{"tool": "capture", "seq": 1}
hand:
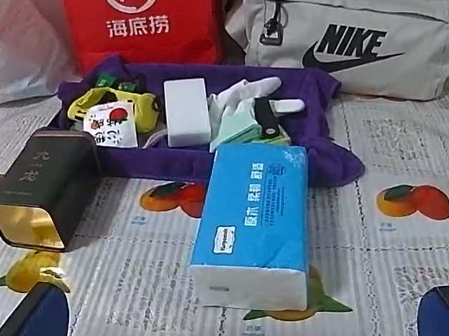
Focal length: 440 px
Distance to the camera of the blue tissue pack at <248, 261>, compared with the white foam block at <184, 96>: closer.
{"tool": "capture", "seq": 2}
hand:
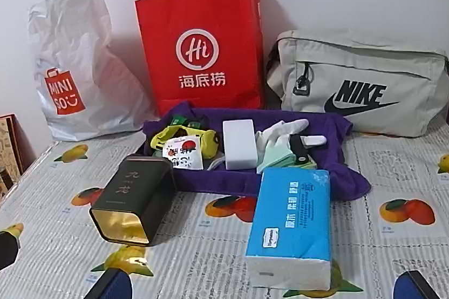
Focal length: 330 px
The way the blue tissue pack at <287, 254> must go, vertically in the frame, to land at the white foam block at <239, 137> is up.
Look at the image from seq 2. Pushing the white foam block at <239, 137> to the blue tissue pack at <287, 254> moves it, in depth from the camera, closer
